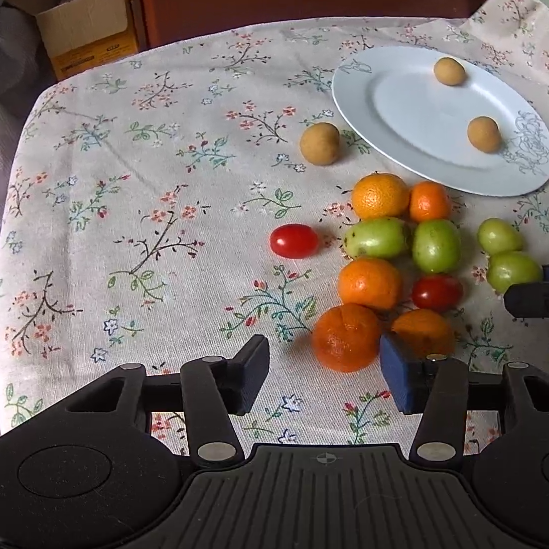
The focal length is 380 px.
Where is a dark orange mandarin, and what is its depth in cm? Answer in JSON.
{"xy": [345, 344], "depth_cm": 16.3}
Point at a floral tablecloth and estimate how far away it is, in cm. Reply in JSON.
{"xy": [151, 186], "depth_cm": 22.8}
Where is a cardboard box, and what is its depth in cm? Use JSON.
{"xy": [86, 31], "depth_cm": 34.6}
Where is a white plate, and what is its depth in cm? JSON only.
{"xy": [406, 117], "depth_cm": 28.9}
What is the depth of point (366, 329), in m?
0.166
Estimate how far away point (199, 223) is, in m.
0.216
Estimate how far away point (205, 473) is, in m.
0.054
